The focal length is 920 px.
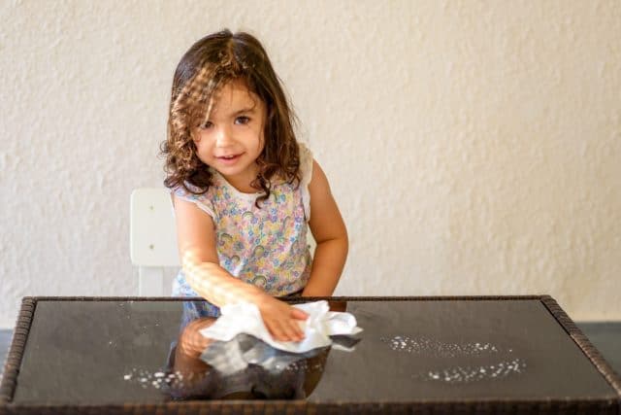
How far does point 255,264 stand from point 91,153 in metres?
0.98

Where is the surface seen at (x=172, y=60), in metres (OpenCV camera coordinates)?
(-0.36, -0.39, 2.43)

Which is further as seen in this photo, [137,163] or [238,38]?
[137,163]

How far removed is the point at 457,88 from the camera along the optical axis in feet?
8.27

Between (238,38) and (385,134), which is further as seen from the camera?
(385,134)

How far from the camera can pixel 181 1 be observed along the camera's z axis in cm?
240

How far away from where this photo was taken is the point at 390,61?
8.14 feet

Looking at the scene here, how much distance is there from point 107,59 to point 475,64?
3.25ft

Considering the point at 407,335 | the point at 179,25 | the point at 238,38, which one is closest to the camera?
the point at 407,335

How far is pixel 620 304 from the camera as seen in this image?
278 cm

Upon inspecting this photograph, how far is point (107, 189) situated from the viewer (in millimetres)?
2488

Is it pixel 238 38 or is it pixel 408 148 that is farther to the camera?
pixel 408 148

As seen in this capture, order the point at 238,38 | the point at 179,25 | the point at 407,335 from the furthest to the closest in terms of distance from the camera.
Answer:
the point at 179,25 > the point at 238,38 > the point at 407,335

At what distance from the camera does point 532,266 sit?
269cm

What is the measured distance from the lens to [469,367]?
1050 millimetres

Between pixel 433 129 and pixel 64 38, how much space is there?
1.01 m

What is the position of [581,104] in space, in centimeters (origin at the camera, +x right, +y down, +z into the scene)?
(76, -29, 260)

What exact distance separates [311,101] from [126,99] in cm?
49

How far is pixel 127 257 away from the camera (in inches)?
100

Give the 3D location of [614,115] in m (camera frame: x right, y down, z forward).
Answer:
(0.86, -0.26, 2.61)

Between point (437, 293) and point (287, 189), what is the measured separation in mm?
1105

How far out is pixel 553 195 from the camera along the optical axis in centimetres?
264

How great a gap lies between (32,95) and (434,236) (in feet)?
3.82
